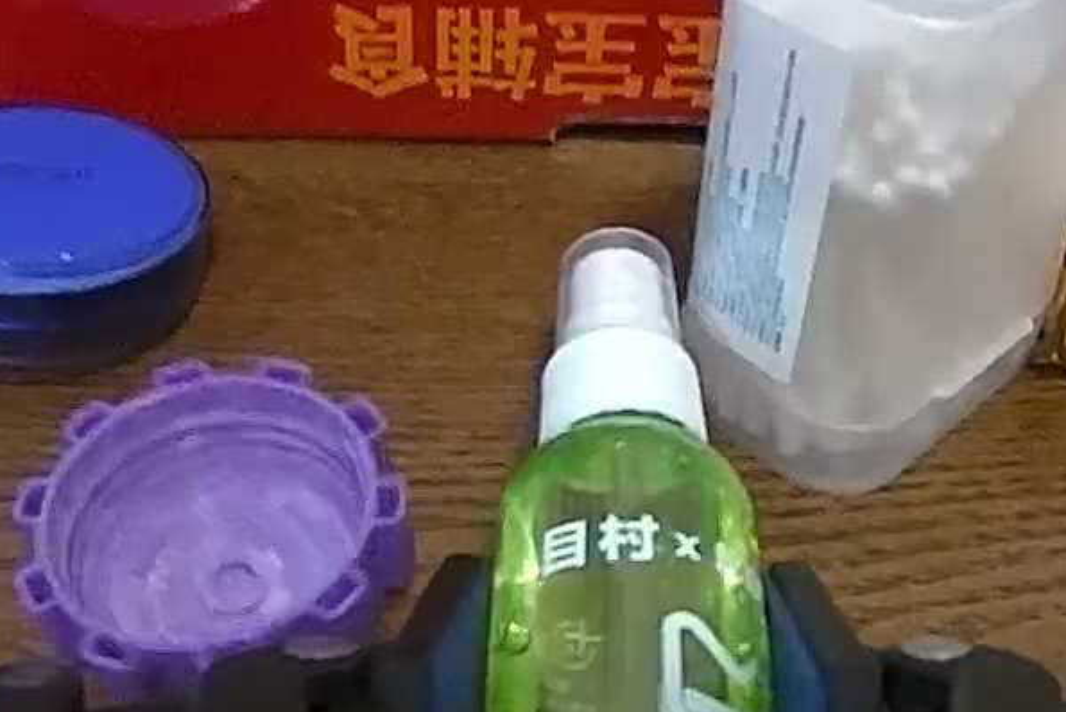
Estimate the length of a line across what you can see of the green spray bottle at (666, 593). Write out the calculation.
True size: about 2.9 cm
Opposite edges: (491, 593), (762, 593)
Size in pixels = 762 - 491 = 271 px
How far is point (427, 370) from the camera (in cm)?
22.2
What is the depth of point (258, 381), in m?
0.183
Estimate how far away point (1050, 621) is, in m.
0.184
